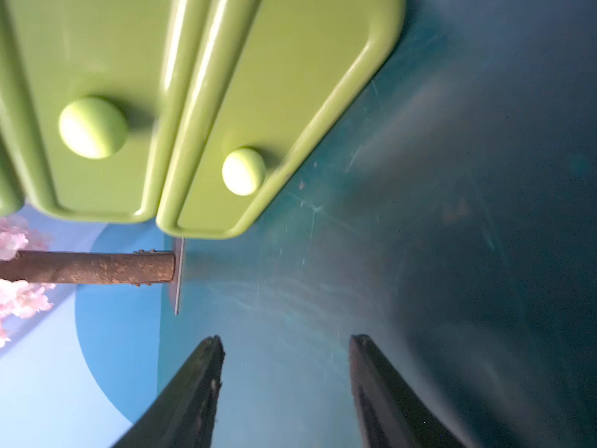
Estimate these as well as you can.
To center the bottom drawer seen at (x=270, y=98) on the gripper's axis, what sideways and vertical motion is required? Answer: 0.9 centimeters to the left, 8.2 centimeters up
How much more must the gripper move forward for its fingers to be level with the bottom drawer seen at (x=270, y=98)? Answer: 6.3 centimeters
